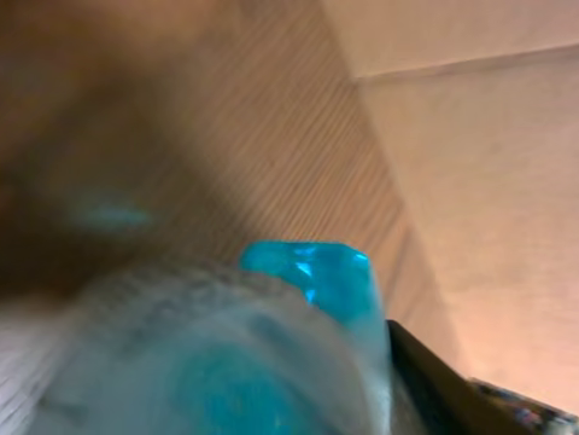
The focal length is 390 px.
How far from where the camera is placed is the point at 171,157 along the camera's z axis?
0.138 metres

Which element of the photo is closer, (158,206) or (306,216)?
(158,206)

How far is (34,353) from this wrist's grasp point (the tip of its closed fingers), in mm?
75

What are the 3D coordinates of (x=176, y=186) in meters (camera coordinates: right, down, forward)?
(-0.041, -0.011, 0.141)

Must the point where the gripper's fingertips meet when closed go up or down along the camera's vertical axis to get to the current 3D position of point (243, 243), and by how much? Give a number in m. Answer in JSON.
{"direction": "up", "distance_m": 0.023}

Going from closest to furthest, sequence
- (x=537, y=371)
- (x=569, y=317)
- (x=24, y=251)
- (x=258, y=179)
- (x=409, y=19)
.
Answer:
(x=24, y=251) < (x=258, y=179) < (x=409, y=19) < (x=569, y=317) < (x=537, y=371)

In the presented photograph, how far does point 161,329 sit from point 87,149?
0.235 ft

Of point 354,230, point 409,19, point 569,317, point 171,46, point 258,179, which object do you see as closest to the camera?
point 171,46

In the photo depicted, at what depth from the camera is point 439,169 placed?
0.266m

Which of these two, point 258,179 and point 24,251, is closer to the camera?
point 24,251

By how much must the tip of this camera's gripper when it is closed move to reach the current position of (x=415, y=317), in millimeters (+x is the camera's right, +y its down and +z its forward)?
(110, 50, 241)

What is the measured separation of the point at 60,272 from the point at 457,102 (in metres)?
0.216

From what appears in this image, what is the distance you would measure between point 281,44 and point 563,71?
139 mm

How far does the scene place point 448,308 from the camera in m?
0.384

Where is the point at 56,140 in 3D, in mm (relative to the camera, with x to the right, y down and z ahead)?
(-66, -22, 109)

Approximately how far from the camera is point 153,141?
0.132 m

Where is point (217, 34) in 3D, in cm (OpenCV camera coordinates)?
(-2.8, -7.1, 15.0)

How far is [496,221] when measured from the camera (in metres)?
0.280

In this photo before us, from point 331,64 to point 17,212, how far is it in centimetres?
16.6

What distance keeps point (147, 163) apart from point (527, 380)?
0.461m

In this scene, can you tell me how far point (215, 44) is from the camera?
149 mm

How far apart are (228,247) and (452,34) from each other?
157 millimetres

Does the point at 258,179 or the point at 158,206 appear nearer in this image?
the point at 158,206

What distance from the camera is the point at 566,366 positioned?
1.220 ft

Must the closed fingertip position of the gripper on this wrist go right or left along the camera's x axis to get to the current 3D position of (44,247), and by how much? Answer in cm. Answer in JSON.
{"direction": "left", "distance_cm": 6.8}

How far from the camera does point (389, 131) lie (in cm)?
25.7

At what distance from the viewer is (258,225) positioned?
0.177 m
